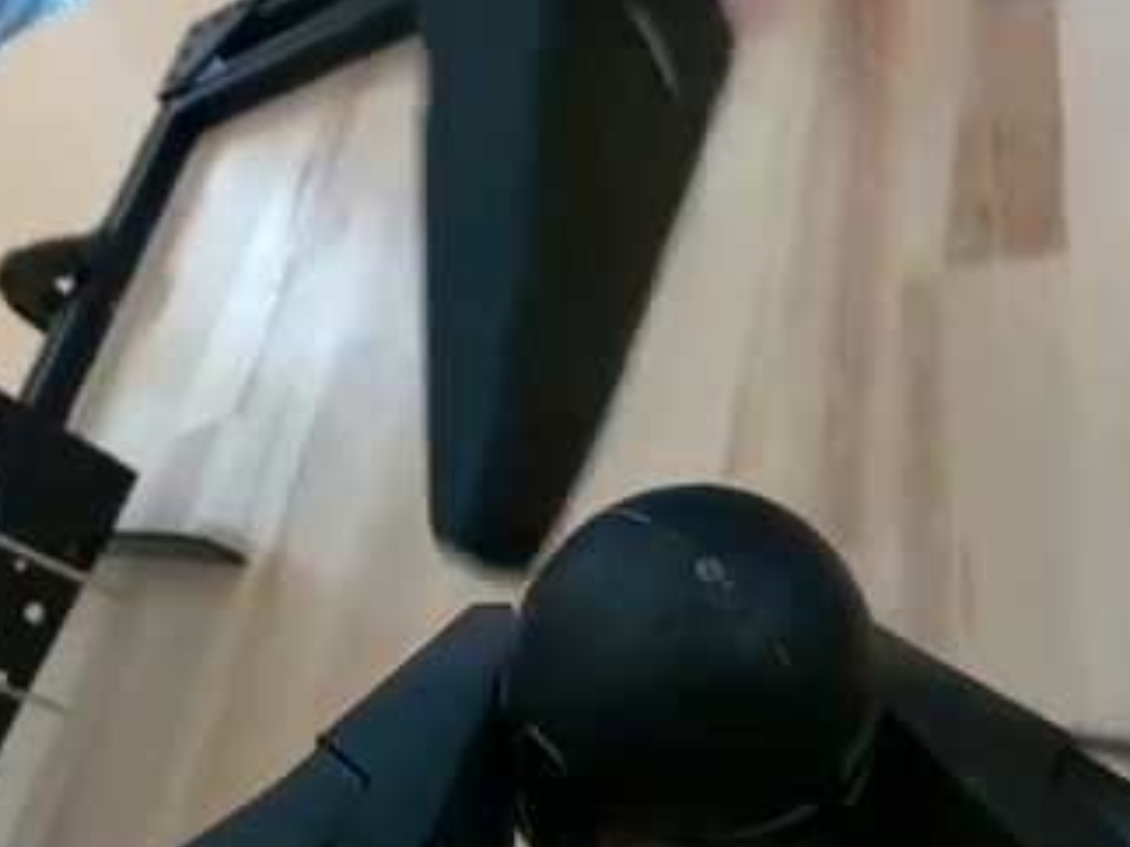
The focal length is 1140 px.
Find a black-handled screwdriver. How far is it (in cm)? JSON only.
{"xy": [697, 649], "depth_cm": 7.7}
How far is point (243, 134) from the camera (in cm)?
61.0
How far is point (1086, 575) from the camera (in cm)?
23.5
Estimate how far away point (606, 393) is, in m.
0.096
